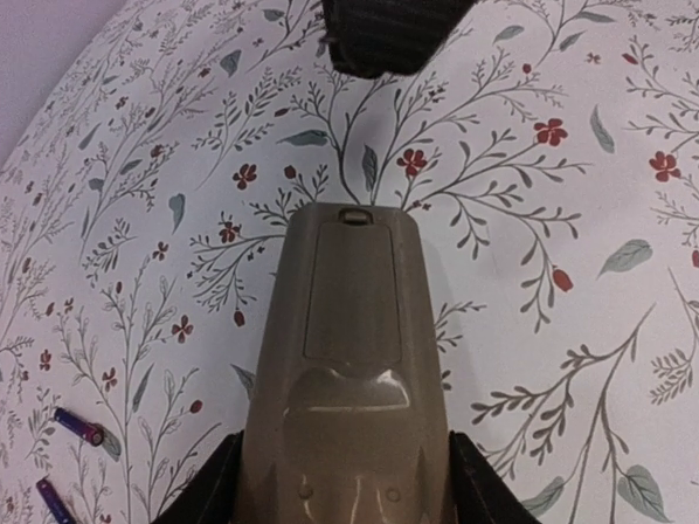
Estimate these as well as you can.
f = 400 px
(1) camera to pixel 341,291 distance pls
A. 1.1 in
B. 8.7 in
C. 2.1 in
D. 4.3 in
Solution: D.
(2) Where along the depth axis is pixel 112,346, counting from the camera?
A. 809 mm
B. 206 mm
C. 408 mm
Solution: B.
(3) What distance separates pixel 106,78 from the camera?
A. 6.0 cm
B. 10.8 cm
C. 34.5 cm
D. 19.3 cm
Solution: C.
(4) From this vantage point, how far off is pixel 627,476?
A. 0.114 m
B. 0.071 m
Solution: A.
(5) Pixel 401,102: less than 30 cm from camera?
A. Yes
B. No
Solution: A.
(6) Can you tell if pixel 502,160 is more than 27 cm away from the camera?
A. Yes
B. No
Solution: B.
